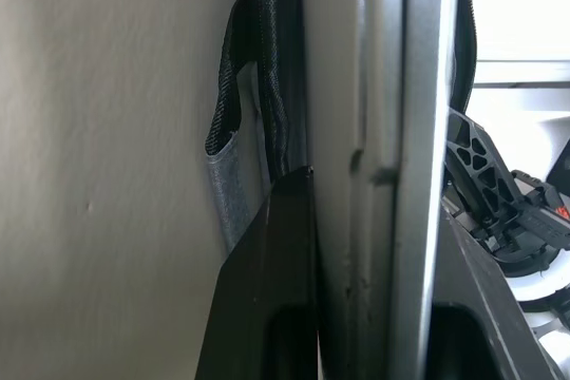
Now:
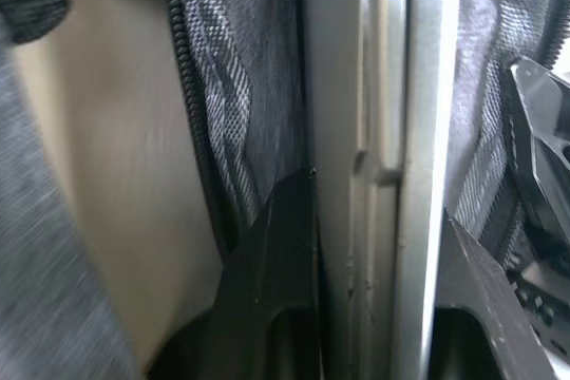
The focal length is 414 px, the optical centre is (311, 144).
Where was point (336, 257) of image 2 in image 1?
on the gripper
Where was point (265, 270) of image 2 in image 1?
on the gripper
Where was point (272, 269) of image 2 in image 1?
on the gripper
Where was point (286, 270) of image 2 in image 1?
on the gripper
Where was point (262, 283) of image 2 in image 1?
on the gripper
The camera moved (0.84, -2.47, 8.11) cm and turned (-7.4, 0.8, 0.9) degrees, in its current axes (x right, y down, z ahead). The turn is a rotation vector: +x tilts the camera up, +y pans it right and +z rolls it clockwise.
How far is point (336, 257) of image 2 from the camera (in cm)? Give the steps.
In image 1: it moves with the camera, so can't triangulate
Depth by eye ≈ 6.0 cm
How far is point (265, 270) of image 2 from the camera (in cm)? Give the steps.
In image 1: it moves with the camera, so can't triangulate
Depth by eye ≈ 6.2 cm
